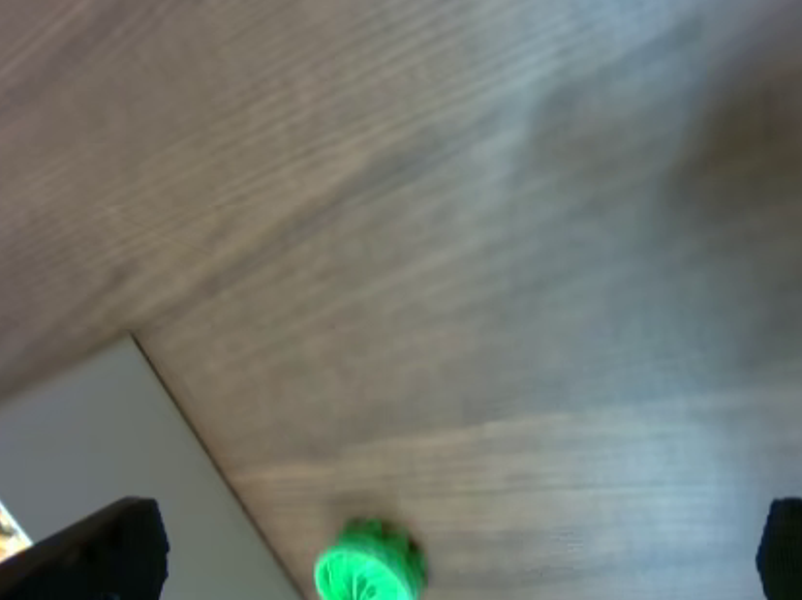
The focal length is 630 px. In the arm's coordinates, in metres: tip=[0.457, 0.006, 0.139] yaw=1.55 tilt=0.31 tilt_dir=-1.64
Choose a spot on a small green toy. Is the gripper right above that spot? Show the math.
Small green toy: at (370, 570)
Going straight down, the gripper lands at: (582, 247)
Offset right in the image: about -0.082 m
Offset up in the image: about -0.162 m
Image right, in the arm's axes = (cos(yaw), sin(yaw)) = (cos(1.55), sin(1.55)) = (0.021, 1.000)
Image up, in the arm's axes = (-sin(yaw), cos(yaw)) = (-1.000, 0.021)
Move = offset right * image right + offset up * image up = -0.082 * (0.021, 1.000) + (-0.162) * (-1.000, 0.021) = (0.160, -0.085) m
Target = tip + move = (0.457, 0.006) + (0.160, -0.085) = (0.617, -0.079) m
Length of the move = sqrt(0.160^2 + (-0.085)^2) = 0.181 m
Lined up (within 0.02 m)? 0.181 >= 0.02, so no
